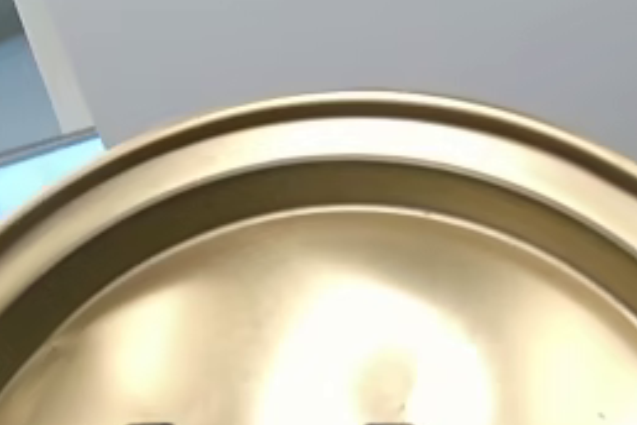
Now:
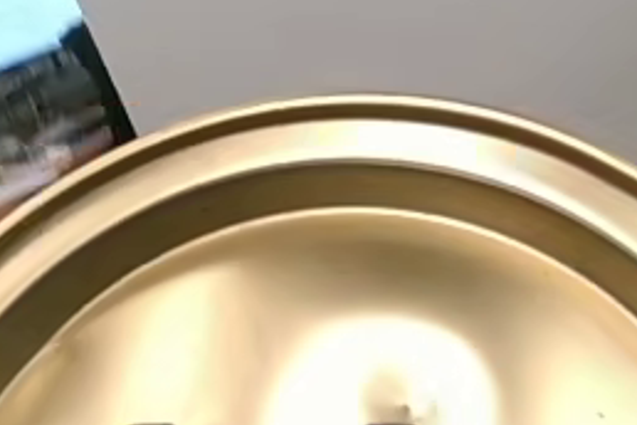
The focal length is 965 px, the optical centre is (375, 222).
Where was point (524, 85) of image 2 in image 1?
hidden
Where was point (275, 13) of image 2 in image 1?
hidden
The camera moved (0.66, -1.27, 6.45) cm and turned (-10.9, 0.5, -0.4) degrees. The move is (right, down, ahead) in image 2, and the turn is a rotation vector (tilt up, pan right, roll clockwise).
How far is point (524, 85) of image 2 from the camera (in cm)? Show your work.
Same point in image 1: hidden, so can't triangulate
Depth ≈ 59.9 cm
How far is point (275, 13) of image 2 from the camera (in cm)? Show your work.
Same point in image 1: hidden, so can't triangulate
Depth ≈ 63.4 cm
